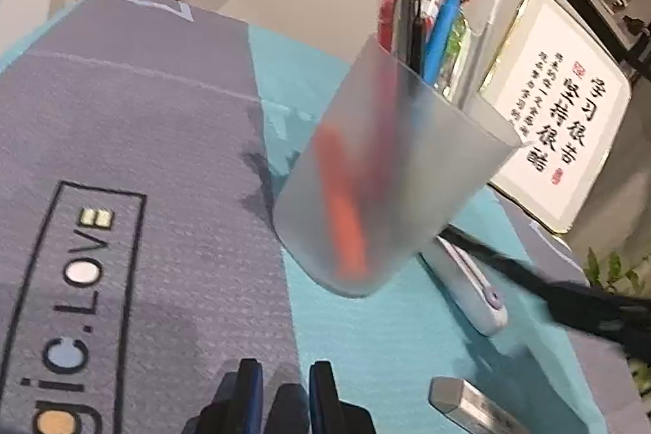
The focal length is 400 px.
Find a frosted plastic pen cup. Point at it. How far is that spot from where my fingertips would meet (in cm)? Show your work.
Where the fingertips would meet: at (290, 376), depth ≈ 13.1 cm
Frosted plastic pen cup: at (391, 161), depth ≈ 13.1 cm
Ahead = object depth - fingertip depth = 13.1 - 13.1 = 0.0 cm
Right of the fingertips ≈ 3.5 cm
Down from the fingertips ≈ -7.3 cm
Straight-line distance = sqrt(ahead^2 + right^2 + down^2) = sqrt(0.0^2 + 3.5^2 + (-7.3)^2) = 8.1 cm
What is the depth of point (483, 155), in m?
0.118
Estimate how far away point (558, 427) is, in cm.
18.9
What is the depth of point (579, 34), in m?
0.304
